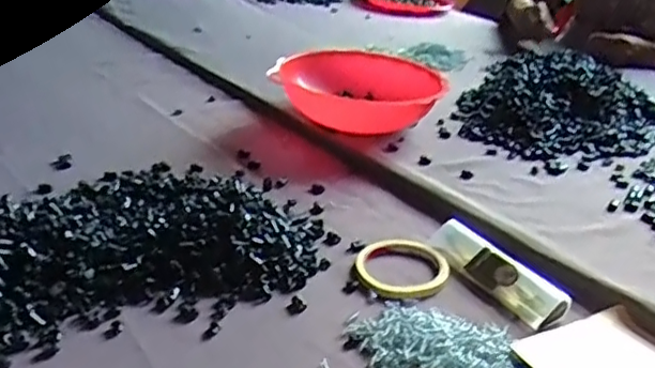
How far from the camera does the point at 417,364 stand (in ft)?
1.67

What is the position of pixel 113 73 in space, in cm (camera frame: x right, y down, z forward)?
(-39.4, -20.4, 118.6)

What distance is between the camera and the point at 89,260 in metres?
0.58

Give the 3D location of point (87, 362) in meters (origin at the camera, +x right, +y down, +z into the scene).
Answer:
(-0.185, 0.137, 0.494)

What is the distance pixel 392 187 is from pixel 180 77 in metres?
0.52

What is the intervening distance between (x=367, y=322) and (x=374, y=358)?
0.04 metres

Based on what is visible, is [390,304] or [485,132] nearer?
[390,304]

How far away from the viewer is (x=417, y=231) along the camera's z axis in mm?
733

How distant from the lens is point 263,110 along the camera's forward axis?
3.347 ft

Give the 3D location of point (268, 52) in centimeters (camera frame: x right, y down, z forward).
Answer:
(-12.8, -28.2, 138.5)

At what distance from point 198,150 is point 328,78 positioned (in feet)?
0.98

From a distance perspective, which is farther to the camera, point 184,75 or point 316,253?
point 184,75

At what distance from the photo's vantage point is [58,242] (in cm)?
57.6

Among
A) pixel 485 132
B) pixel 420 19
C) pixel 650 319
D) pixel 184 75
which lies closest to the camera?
pixel 650 319

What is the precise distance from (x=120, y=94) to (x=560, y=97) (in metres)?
0.74

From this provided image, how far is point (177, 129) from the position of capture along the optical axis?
93.4cm

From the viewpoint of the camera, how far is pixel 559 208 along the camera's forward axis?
77.9 cm

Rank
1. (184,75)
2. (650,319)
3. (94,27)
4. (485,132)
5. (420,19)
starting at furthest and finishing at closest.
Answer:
1. (420,19)
2. (94,27)
3. (184,75)
4. (485,132)
5. (650,319)

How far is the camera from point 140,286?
574mm

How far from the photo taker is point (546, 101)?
41.38 inches

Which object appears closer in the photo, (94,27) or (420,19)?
(94,27)

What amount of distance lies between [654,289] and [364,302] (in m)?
0.29

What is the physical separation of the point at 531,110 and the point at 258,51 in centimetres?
62.4
